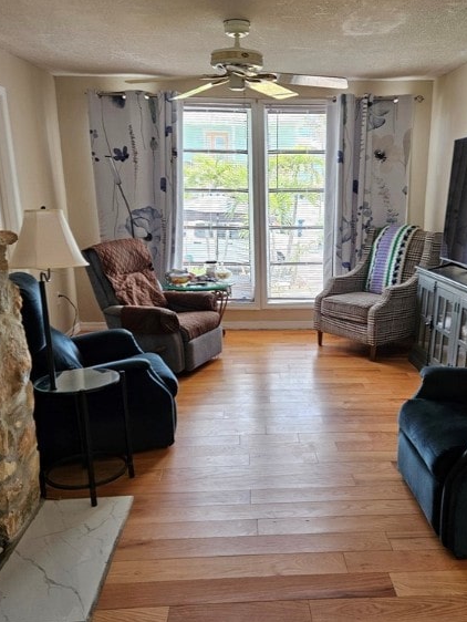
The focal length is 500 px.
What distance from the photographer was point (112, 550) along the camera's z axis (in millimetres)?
2115

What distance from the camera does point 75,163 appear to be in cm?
516

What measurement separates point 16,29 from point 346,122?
2.89 m

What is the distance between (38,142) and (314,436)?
3.52 m

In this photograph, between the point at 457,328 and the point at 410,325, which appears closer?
the point at 457,328

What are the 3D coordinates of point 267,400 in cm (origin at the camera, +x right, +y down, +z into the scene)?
(25, 65, 361)

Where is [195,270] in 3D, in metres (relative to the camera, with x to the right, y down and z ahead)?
(-0.39, -0.42, 5.35)

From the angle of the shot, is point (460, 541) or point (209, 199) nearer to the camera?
point (460, 541)

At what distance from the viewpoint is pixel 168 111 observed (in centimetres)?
491

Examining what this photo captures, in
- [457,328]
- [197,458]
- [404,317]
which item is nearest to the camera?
[197,458]

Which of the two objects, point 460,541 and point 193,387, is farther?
point 193,387

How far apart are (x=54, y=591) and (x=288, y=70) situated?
166 inches

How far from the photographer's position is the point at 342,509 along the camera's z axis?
2.32 metres

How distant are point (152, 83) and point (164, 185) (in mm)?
967

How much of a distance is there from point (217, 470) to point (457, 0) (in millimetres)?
2837

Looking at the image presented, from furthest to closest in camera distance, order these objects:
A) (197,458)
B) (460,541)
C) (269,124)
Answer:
(269,124), (197,458), (460,541)

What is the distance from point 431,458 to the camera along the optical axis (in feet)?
6.79

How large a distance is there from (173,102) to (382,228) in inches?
93.1

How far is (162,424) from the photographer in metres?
2.91

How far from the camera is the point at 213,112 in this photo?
5.09 m

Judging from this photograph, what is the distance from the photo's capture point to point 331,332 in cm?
463

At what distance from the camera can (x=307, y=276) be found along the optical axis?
17.7 feet

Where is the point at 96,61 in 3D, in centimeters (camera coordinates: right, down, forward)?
(-109, -201, 422)
